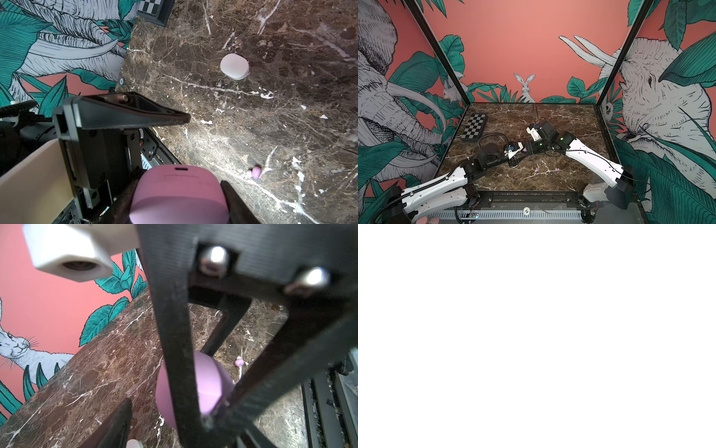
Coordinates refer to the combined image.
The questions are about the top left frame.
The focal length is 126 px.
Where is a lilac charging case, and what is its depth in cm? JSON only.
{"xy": [180, 196], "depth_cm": 6.7}
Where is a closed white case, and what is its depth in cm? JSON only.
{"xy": [235, 66], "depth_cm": 26.1}
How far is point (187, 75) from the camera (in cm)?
36.2
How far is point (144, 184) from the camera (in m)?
0.08
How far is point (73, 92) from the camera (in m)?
0.54
